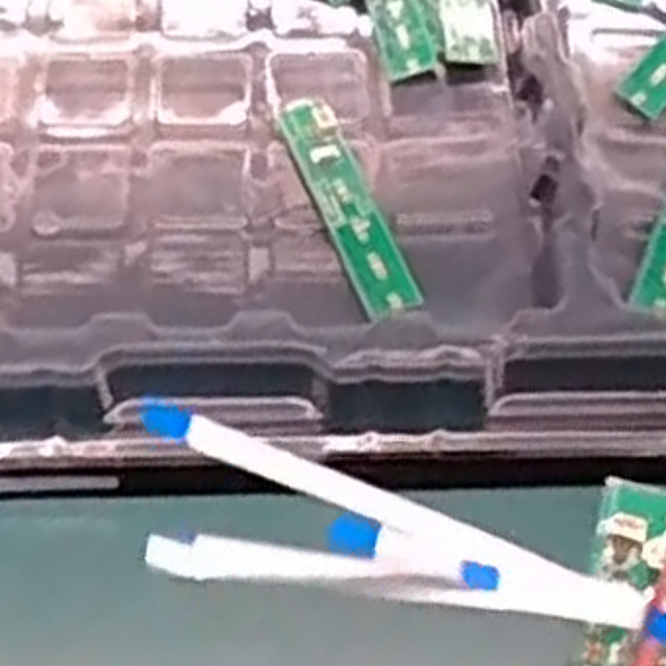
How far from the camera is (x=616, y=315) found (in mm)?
394

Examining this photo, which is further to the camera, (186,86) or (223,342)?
(186,86)

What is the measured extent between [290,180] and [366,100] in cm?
4.3

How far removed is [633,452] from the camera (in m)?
0.409

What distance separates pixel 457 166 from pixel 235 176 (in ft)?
0.237

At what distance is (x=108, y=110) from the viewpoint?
454mm

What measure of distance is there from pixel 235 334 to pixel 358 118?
104mm

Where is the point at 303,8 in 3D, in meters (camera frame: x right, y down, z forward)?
(-0.010, -0.114, 0.476)

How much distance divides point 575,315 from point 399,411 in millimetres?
58

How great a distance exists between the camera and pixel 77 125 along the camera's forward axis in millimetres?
452

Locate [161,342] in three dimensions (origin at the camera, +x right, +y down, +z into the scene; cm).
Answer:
(-4.8, 0.2, 38.6)

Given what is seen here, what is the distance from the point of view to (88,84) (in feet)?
1.501

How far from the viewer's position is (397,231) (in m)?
0.438

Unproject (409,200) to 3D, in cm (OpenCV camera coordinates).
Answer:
(2.4, -4.3, 43.8)

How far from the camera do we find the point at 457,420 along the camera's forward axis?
0.401m

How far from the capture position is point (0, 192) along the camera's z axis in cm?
43.9

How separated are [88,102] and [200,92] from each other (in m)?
0.037

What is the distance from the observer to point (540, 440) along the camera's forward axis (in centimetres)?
40.5

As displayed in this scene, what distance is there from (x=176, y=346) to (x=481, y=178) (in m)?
0.116
